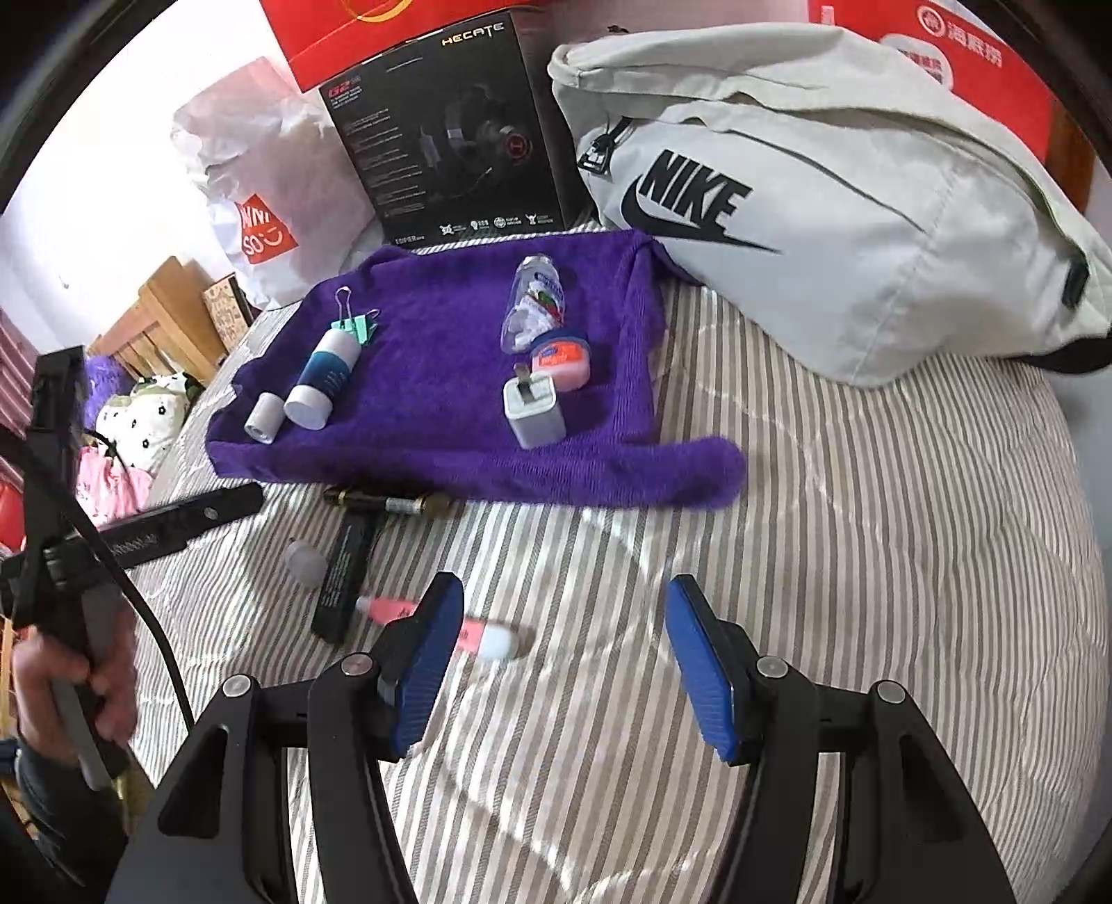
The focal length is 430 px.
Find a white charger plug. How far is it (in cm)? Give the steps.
Position in the image: (534, 412)
Edge pixels: (506, 417), (558, 403)
Apparent size = sqrt((558 - 506)^2 + (417 - 403)^2) = 54 px
Real size ≈ 2.7 cm
Depth = focal length * real size / apparent size = 430 * 2.7 / 54 = 21.5 cm
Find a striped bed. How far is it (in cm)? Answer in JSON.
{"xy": [869, 557], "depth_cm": 16.6}
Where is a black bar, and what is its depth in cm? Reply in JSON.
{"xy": [348, 567], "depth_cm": 20.8}
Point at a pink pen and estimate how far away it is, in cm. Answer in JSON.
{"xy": [472, 636], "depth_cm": 17.6}
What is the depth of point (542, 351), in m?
0.244
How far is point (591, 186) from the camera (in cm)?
30.9
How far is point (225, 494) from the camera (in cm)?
16.3
